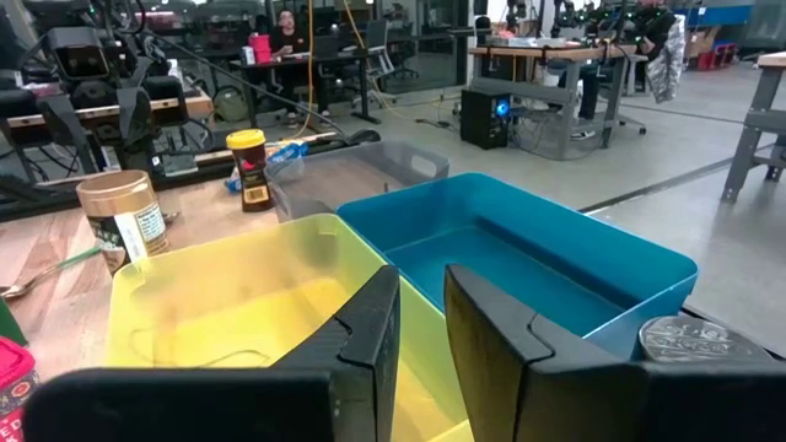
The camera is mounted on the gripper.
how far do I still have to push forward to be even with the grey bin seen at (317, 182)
Roughly 41.5 centimetres.
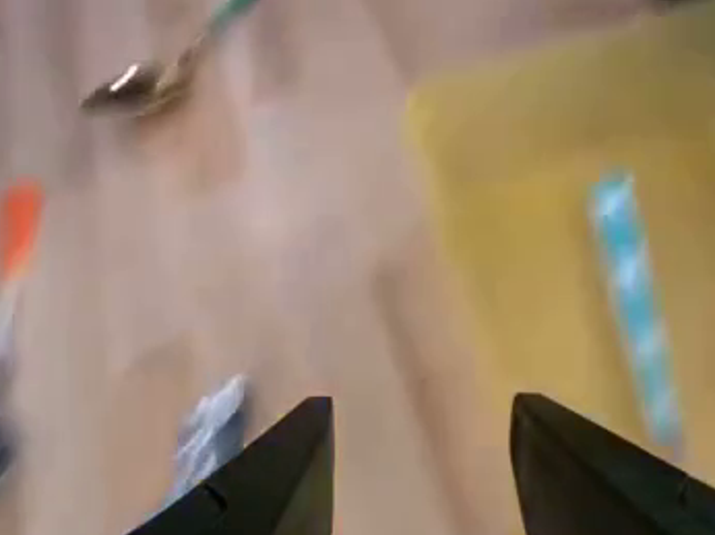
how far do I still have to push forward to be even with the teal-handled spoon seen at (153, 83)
Roughly 31.5 centimetres.
